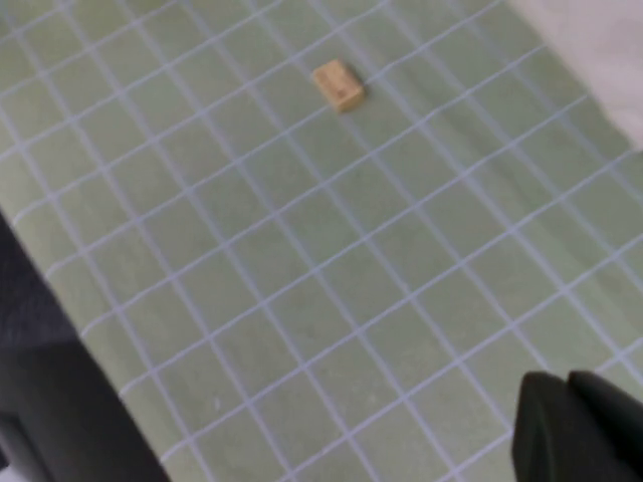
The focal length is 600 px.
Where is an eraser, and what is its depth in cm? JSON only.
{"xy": [340, 84], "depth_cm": 42.3}
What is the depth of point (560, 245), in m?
0.389
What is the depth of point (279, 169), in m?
0.409
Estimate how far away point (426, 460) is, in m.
0.353
